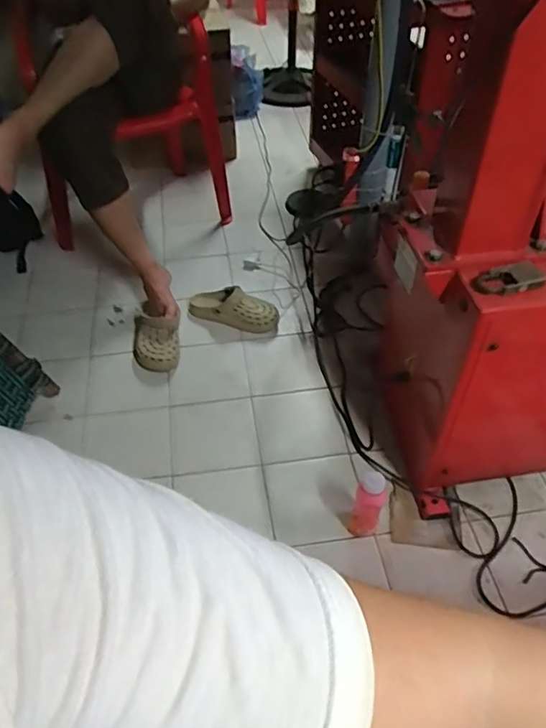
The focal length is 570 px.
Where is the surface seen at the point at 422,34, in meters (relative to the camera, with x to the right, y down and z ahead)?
(0.371, -0.821, 1.431)

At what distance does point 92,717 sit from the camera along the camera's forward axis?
198 mm

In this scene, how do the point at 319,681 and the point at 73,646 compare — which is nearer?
the point at 73,646

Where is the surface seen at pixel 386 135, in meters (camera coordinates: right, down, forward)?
(0.304, -0.611, 1.534)

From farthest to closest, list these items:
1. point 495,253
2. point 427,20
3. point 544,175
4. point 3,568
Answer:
point 427,20 > point 495,253 > point 544,175 > point 3,568

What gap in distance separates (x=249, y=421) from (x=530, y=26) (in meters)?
0.96

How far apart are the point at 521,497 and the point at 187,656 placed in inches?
46.86

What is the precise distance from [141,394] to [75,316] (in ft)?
1.26

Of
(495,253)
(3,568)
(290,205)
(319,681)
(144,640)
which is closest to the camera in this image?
(3,568)

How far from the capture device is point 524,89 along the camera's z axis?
764 millimetres

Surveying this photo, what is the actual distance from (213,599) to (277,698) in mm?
46

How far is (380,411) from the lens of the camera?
134.9 cm

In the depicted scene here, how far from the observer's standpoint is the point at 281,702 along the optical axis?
220 mm

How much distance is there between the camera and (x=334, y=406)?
1.42 m

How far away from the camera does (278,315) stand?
1.60 metres

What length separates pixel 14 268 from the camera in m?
1.87

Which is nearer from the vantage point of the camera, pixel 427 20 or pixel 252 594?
pixel 252 594

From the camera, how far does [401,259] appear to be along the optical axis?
118.6 centimetres

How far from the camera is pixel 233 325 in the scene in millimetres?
1601

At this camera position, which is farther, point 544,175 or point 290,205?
point 290,205

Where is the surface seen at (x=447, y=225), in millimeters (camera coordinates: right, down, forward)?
(330, -261, 1083)

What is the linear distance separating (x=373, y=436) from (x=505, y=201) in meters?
0.63

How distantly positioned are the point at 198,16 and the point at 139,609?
6.740 feet
